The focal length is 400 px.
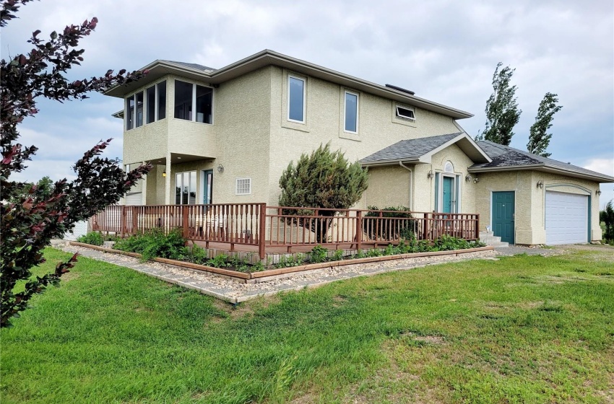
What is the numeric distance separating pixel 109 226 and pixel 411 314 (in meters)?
11.0

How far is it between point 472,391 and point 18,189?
11.6 feet

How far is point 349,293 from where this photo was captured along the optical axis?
6.41 meters

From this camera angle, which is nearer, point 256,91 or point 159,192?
point 256,91

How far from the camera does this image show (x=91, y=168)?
2.96 m

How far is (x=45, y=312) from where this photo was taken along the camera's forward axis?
5.75 metres

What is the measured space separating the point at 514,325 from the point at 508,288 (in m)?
2.23

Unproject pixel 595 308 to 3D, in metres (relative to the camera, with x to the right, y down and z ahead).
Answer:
(3.84, 1.42, 5.31)

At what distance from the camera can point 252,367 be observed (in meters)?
3.64

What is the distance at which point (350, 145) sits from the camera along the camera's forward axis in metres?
13.9

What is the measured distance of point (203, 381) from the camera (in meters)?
3.40

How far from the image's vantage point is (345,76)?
12.8 m

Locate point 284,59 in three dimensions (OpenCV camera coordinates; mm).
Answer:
(-621, -4019, 11242)

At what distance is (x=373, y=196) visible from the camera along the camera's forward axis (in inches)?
551

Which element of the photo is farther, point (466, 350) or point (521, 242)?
point (521, 242)

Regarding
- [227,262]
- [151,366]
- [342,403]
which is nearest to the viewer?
[342,403]

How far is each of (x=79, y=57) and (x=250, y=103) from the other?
9630 mm

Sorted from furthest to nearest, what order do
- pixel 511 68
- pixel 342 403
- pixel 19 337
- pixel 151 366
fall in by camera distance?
pixel 511 68, pixel 19 337, pixel 151 366, pixel 342 403

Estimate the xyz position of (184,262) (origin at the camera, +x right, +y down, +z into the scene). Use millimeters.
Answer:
(-2663, 1312, 8680)

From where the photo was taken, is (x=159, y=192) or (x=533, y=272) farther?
(x=159, y=192)

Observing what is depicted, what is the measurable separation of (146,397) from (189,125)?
1090 cm

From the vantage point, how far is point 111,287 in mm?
7105

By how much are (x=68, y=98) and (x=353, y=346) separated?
3.36 m
